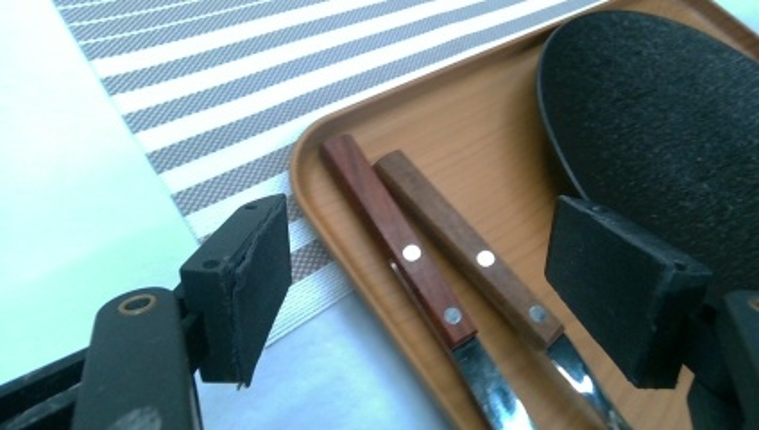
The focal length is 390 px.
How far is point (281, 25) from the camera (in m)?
0.212
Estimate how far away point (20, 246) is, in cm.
13.4
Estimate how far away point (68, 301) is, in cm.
12.9
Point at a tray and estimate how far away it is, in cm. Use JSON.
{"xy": [459, 119], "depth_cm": 20.2}
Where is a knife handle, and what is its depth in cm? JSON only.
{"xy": [349, 165], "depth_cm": 16.2}
